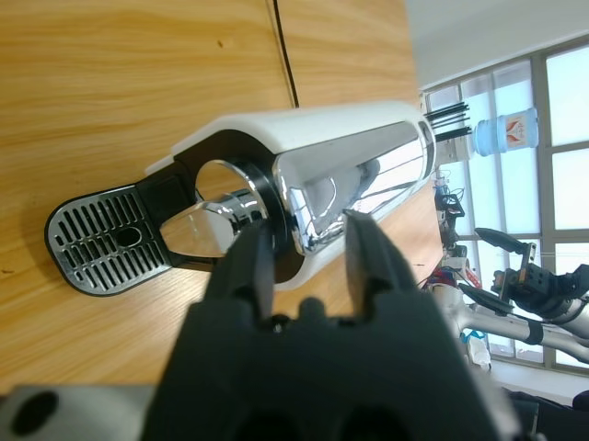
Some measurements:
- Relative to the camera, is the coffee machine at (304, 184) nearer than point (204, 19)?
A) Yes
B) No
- A) Yes
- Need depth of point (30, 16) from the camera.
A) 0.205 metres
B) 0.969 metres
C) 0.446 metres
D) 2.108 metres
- A) 0.205 metres
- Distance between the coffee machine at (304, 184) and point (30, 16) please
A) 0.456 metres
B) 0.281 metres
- B) 0.281 metres
